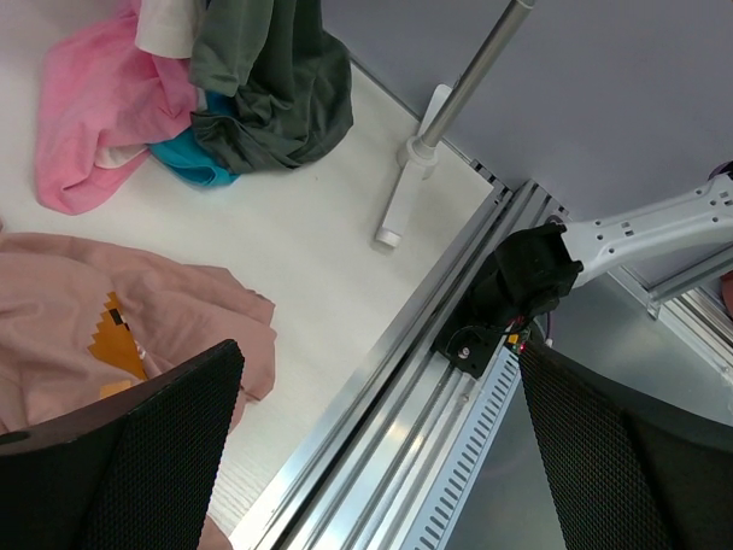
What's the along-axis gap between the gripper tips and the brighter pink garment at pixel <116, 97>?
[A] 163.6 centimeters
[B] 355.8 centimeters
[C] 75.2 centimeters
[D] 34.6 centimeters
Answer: D
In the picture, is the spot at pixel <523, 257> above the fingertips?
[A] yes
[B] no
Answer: A
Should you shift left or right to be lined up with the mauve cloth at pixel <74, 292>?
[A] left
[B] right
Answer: A
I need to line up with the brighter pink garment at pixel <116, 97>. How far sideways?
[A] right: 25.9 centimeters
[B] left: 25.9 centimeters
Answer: B
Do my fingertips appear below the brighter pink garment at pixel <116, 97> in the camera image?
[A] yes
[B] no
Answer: A
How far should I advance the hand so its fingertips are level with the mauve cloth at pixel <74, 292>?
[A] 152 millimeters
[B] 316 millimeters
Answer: A
